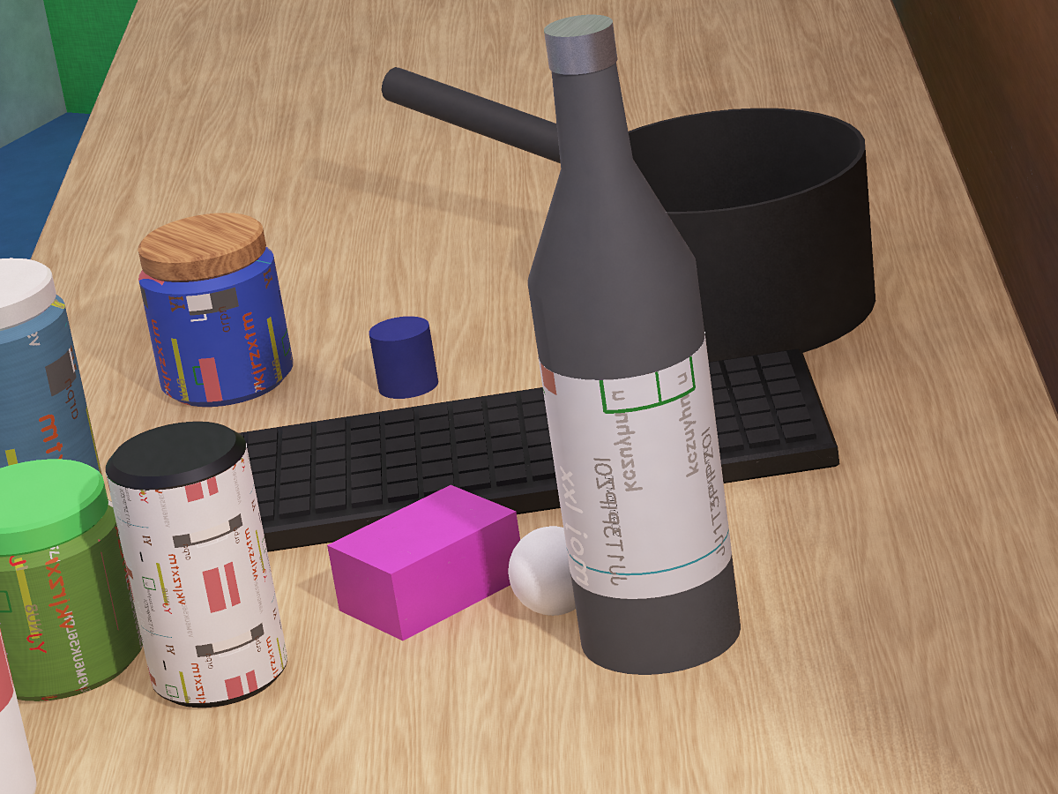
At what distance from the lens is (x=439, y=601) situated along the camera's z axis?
1.437 meters

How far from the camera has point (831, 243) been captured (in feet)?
5.448

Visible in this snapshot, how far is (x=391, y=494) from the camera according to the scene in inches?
60.58

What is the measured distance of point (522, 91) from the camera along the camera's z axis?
217.4 centimetres

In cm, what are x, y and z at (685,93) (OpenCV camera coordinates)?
(11.2, -21.7, 211.7)

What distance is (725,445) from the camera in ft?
5.042

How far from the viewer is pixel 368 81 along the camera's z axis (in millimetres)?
2247

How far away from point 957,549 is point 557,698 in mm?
219

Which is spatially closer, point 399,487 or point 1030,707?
point 1030,707

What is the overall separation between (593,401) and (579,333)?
0.033 m

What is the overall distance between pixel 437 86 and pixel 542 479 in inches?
14.86

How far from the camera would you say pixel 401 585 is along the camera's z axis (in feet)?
4.653

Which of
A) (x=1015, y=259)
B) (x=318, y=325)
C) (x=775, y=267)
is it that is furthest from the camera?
(x=1015, y=259)

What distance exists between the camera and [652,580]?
1344 millimetres

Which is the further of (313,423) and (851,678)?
(313,423)

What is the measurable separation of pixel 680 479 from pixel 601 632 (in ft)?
0.290

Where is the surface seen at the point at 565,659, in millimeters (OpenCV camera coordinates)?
(17, 123, 1389)
